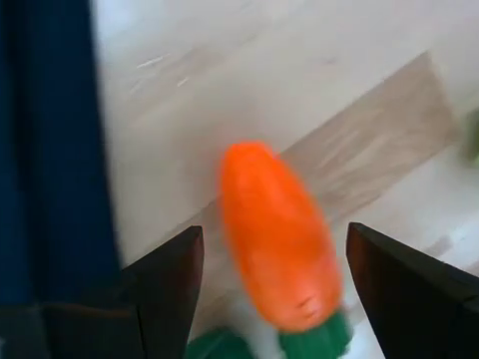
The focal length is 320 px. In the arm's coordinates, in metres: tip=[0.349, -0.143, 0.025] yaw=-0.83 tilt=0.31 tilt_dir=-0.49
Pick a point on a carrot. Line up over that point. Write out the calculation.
Carrot: pixel (277, 244)
Going straight down, the gripper lands at: (273, 239)
Error right in the picture ≈ -0.001 m
Error up in the picture ≈ 0.000 m
Picture right, in the arm's axes = (cos(yaw), sin(yaw)) = (cos(-0.83), sin(-0.83)) = (0.675, -0.738)
Picture up, in the arm's axes = (-sin(yaw), cos(yaw)) = (0.738, 0.675)
Move = error right × picture right + error up × picture up = -0.001 × (0.675, -0.738) + 0.000 × (0.738, 0.675) = (-0.001, 0.001) m
New position = tip + move = (0.349, -0.143) + (-0.001, 0.001) = (0.348, -0.142) m
Length of the move = √((-0.001)² + 0.001²) = 0.001 m
Lined up before the move (within 0.02 m)? 0.001 < 0.02, so yes
